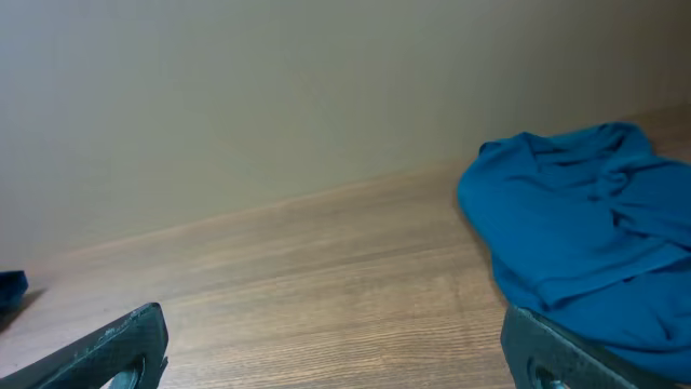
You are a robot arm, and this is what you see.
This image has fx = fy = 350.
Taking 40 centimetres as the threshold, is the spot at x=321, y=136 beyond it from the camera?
Yep
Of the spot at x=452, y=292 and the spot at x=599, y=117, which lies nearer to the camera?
The spot at x=452, y=292
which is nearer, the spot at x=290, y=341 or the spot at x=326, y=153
The spot at x=290, y=341
